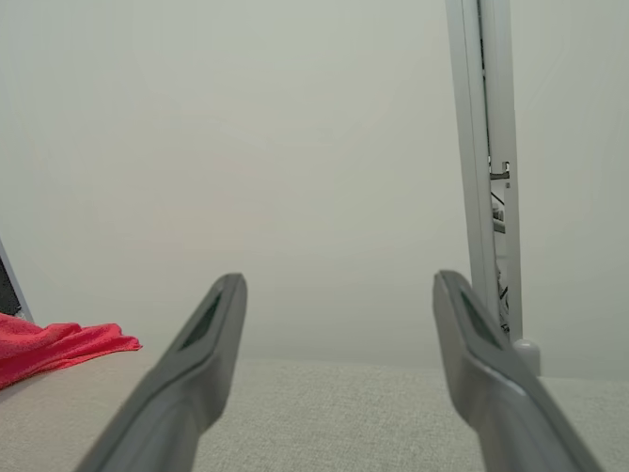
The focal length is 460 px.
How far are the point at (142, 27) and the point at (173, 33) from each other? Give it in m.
Roughly 0.058 m in a straight line.
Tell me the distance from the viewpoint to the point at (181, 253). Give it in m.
The point at (181, 253) sits about 0.813 m away.
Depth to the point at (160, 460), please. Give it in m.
It's roughly 0.068 m from the lens.
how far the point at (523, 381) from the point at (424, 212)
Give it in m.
Around 0.570 m, point to point.
